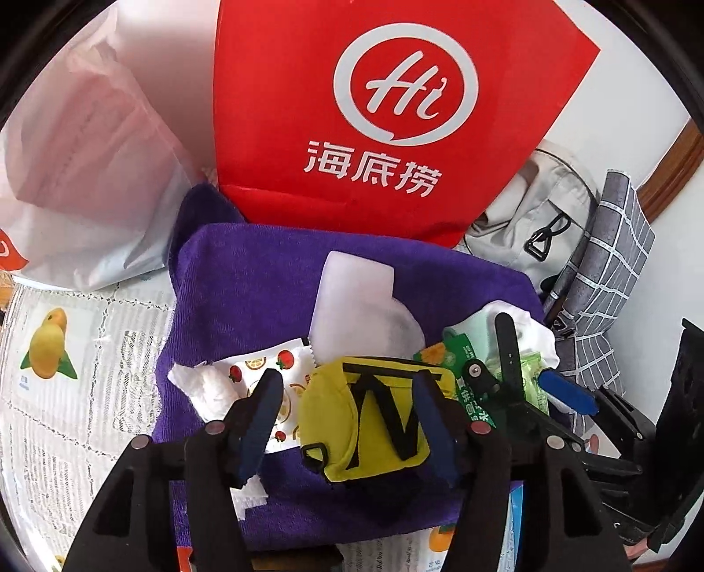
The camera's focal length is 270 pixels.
Input: Kindly provide the distance between the crumpled white tissue at [207, 387] and the purple towel at [247, 282].
Output: 7.8 centimeters
Input: Kindly provide the distance between the red paper bag at [396, 110] and the fruit-print sachet at [286, 365].
Output: 16.6 centimeters
Input: Kindly provide the distance between the frosted white pack at [352, 299] and point [378, 512].
Output: 13.8 centimeters
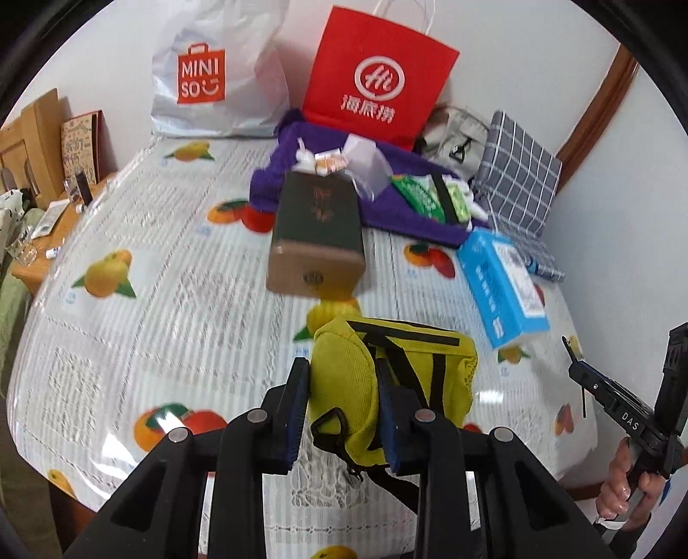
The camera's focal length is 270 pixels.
Input: Kindly provide the distance between point [390, 119] and the blue tissue pack at [503, 283].
Output: 34.4 centimeters
Input: Kindly provide the distance between the yellow pouch at [347, 383] and the fruit-print table at [172, 310].
Output: 18.3 centimeters
Input: Kindly provide the distance between the red paper bag at [378, 82] and the open purple bag at [412, 215].
Output: 26.2 centimeters
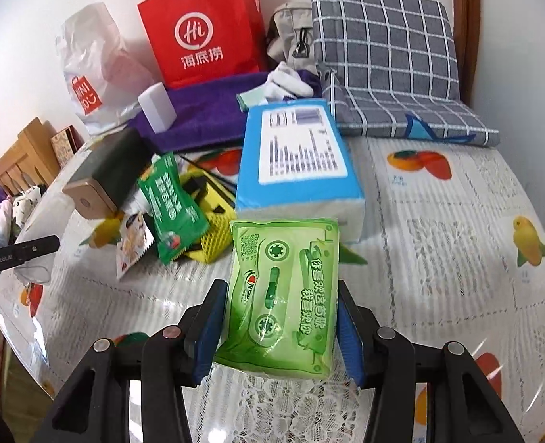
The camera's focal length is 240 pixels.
Input: Kindly provide the distance between the white label at [298, 160] and the red paper bag at [203, 33].
Output: 40.3 centimeters
Input: Kindly provide the distance between the grey checked cushion at [385, 49] and the cassette tape at [284, 295].
Output: 41.6 centimeters
Input: Kindly provide the distance between the green snack packet at [171, 208] and point [266, 115].
Output: 13.0 centimeters
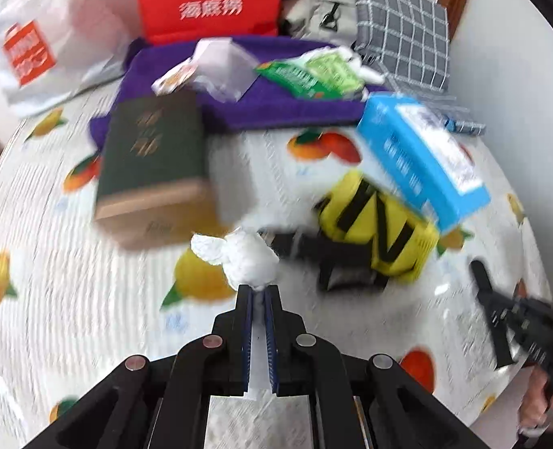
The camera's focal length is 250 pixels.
Input: Kindly provide the distance between the tissue pack at [422, 159] and the green packets at [311, 74].
Output: 18.1 centimeters
Input: Kindly provide the distance between point [425, 169] and point [232, 103].
Output: 19.0 centimeters
Input: Kindly provide the distance between point [269, 78] and point [406, 59].
Output: 28.2 centimeters
